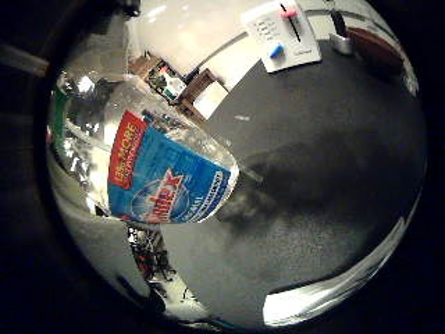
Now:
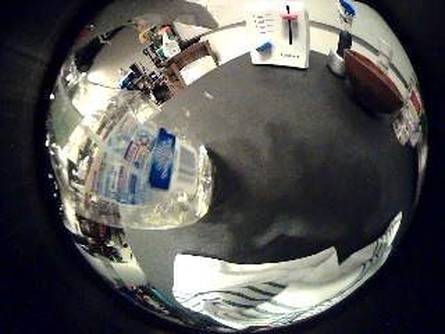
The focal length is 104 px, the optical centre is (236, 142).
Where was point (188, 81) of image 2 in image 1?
[204, 111]
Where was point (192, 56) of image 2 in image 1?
[198, 87]
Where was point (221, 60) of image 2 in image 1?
[227, 83]
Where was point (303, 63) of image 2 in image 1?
[317, 55]
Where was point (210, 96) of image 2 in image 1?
[244, 117]
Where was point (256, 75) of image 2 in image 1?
[277, 82]
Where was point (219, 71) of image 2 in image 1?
[237, 91]
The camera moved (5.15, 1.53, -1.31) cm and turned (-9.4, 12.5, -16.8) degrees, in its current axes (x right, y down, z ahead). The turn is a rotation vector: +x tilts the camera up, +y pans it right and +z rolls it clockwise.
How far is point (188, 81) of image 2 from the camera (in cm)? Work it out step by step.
Match in image 1: (204, 111)
Lens distortion: too large to triangulate
Estimated depth ~ 71.3 cm
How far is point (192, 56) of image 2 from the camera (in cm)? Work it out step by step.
Match in image 1: (198, 87)
Lens distortion: too large to triangulate
Estimated depth ~ 72.4 cm
